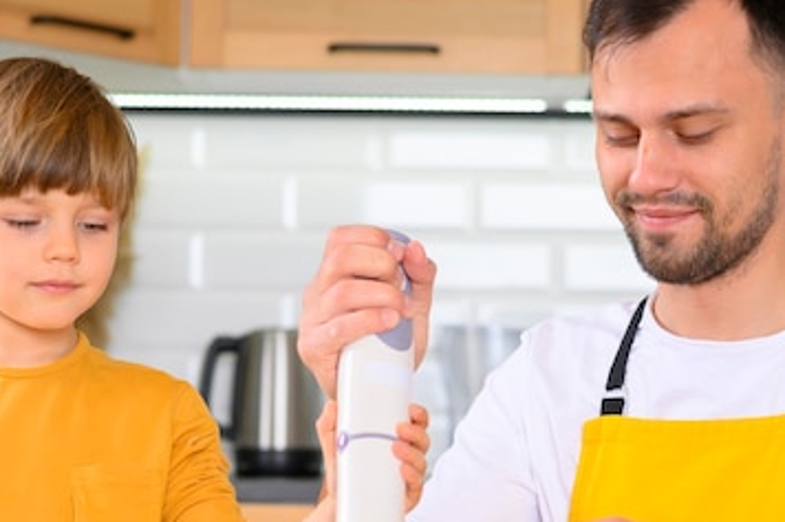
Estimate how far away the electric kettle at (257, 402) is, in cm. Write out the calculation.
Edge pixels: (260, 328), (260, 476)
Real size ≈ 25.8 cm
Apparent size = 476 - 328 = 148 px
Focal length ≈ 1710 px
Distance from the camera = focal length × real size / apparent size = 1710 × 25.8 / 148 = 298.1 cm
